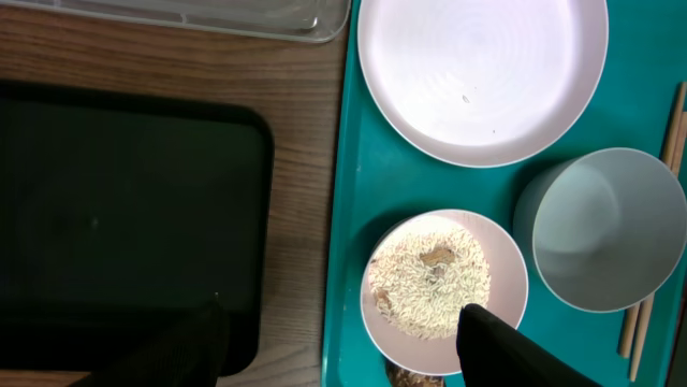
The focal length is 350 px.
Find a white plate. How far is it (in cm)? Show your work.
Position in the image: (483, 68)
Edge pixels: (367, 83), (596, 83)
Size in the image = 596 - 367 = 229 px
True size ≈ 17.2 cm
Depth = focal length · true size / size in the image = 350 · 17.2 / 229 = 26.3 cm
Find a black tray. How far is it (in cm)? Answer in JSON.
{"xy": [136, 177], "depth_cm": 25.6}
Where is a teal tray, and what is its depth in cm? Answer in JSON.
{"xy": [397, 184], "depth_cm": 27.5}
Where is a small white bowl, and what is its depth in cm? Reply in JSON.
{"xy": [427, 356], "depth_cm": 26.0}
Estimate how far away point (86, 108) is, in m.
0.248
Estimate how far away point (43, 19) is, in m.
0.241
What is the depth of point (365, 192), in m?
0.274
